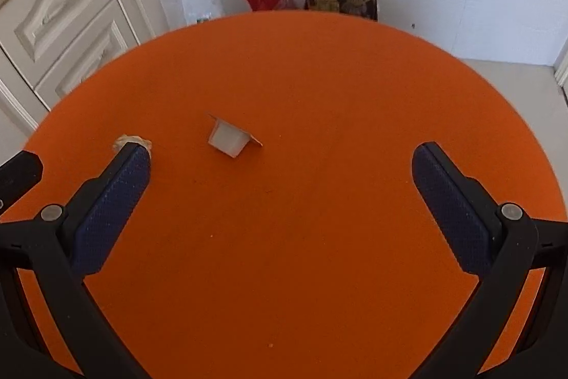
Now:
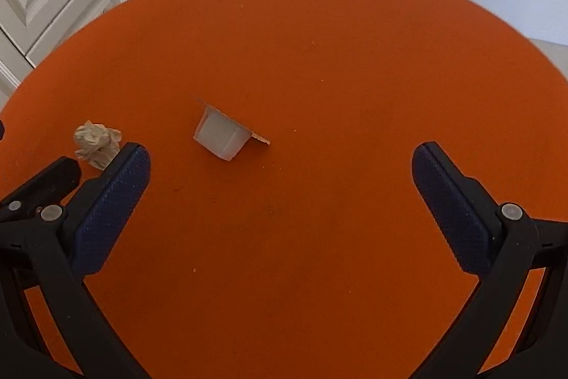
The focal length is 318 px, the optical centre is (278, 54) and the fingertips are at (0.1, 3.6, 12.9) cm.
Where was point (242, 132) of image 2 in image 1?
[243, 136]
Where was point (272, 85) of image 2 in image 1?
[263, 106]
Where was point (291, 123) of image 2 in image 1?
[278, 131]
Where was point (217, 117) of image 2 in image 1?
[225, 127]
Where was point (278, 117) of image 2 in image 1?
[268, 127]
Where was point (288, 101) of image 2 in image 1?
[275, 116]
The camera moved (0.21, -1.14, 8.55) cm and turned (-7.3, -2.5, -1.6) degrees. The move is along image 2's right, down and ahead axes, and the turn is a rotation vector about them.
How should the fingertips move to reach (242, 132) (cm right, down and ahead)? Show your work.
In image 1: (243, 136)
Lens distortion: small
Corrected for the turn = (243, 136) rotated by (7.3, 2.5, 1.6) degrees = (256, 93)
Disparity in y = 93 - 132 = -39 px
Pixels from centre = 93 - 54 = 39 px
Depth = (focal length * move down - pixels from centre * move ahead) / disparity = (318 * (-1.14) - 39 * 8.55) / (-39) = (-362.52 - 333.45) / (-39) = -695.97 / (-39) = 17.8 cm
Right of the camera ≈ -2.1 cm
Down from the camera ≈ 4.5 cm
Offset = (right, down, depth) - fingertips = (-2.1, 4.5, 17.8) - (0.1, 3.6, 12.9) = (-2.2, 0.9, 4.9) cm
Would closing now pinch that exact spot? no
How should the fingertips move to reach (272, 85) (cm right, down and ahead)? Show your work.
In image 1: (263, 106)
Lens distortion: small
Corrected for the turn = (263, 106) rotated by (7.3, 2.5, 1.6) degrees = (276, 65)
Disparity in y = 65 - 85 = -20 px
Pixels from centre = 65 - 54 = 11 px
Depth = (focal length * move down - pixels from centre * move ahead) / disparity = (318 * (-1.14) - 11 * 8.55) / (-20) = (-362.52 - 94.05) / (-20) = -456.57 / (-20) = 22.8 cm
Right of the camera = (x - centre x) * depth / focal length = (272 - 278) * 22.8 / 318 = -0.4 cm
Down from the camera = (y - centre y) * depth / focal length = (85 - 54) * 22.8 / 318 = 2.2 cm
Offset = (right, down, depth) - fingertips = (-0.4, 2.2, 22.8) - (0.1, 3.6, 12.9) = (-0.5, -1.4, 9.9) cm
Would closing now pinch that exact spot? no
